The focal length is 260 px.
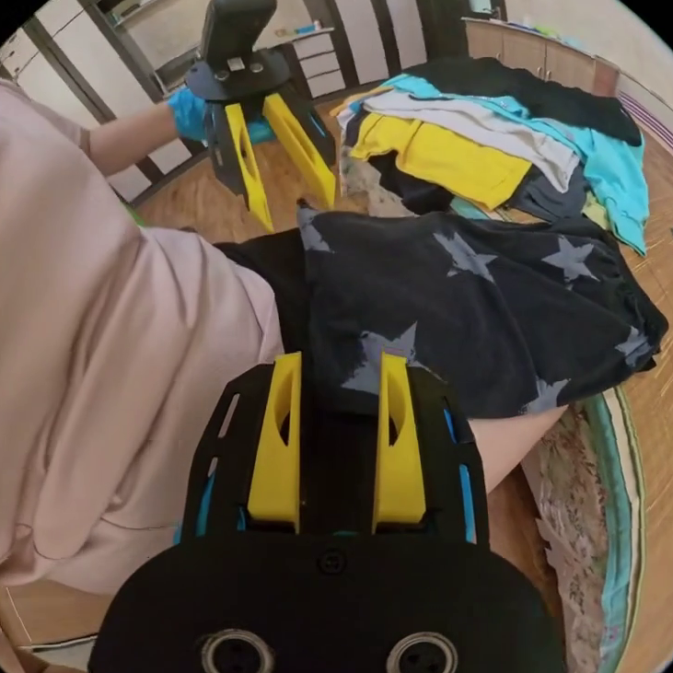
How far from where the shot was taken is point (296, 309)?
0.828 ft

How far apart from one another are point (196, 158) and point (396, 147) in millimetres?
2500

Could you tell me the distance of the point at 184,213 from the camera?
1.63m

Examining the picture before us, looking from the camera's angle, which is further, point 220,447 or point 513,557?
point 513,557

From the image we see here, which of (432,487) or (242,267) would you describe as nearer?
(432,487)

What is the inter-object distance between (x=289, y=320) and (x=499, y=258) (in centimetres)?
24.4

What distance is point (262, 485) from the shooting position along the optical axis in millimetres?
61

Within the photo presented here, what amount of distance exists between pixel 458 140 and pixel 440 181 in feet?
0.42

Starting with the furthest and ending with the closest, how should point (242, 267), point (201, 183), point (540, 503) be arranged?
point (201, 183)
point (540, 503)
point (242, 267)

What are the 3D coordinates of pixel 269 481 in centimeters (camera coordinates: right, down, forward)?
(-1.8, 3.9, 6.2)

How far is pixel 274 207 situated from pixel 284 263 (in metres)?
1.28

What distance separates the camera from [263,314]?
0.23m

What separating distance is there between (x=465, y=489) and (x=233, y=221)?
1655mm

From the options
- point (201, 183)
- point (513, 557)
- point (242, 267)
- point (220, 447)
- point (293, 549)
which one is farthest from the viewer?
point (201, 183)

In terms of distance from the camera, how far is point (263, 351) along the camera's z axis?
8.34 inches

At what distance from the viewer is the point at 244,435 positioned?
74 millimetres

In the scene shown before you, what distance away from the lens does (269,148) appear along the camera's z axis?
5.669 ft

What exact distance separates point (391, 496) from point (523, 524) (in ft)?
3.01

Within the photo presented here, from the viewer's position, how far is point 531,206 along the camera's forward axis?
0.33 m

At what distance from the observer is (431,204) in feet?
1.37

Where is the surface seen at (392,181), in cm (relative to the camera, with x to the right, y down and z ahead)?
(12.1, -33.2, 49.6)

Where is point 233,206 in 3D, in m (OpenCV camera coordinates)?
(-0.648, -0.838, 1.465)

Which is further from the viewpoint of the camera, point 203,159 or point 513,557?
point 203,159
